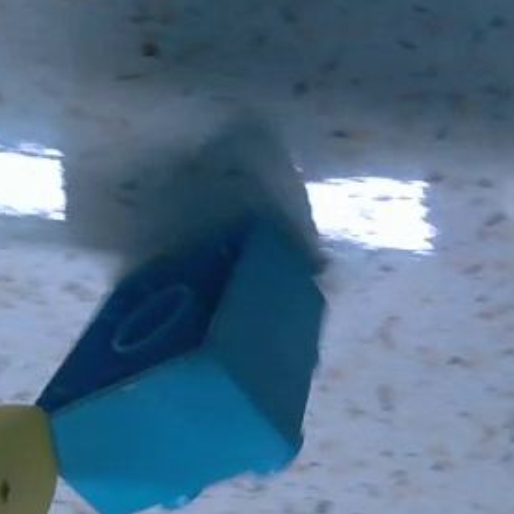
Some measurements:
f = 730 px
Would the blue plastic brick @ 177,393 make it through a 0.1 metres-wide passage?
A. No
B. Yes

B

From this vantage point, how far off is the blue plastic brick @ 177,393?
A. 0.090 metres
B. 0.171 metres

A

